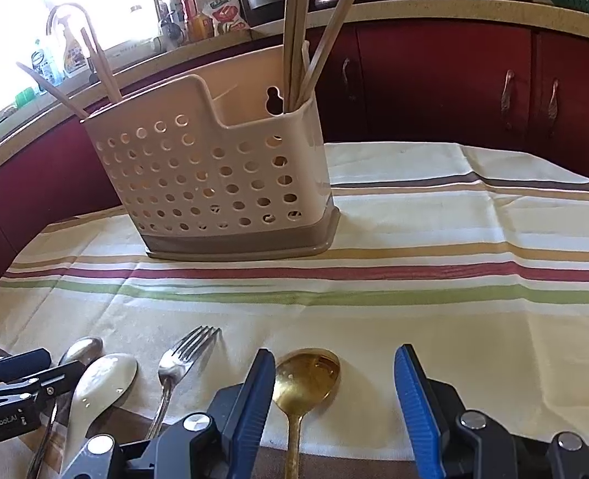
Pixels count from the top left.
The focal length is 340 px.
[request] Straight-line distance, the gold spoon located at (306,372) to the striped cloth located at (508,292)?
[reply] 13.3 cm
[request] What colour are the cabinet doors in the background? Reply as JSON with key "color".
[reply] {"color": "dark red"}
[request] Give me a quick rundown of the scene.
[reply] A table with a striped cloth has a fork and several spoons lying on it, with a perforated utensil holder with sticks or handles poking out behind them. Gripper fingers reach in from the bottom edge, around one of the spoons. Cabinets and a cluttered counter are in the background.
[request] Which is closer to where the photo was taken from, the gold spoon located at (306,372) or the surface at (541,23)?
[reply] The gold spoon located at (306,372)
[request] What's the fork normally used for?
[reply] Picking up and eating food
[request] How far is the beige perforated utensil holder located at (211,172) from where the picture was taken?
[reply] 22.6 cm
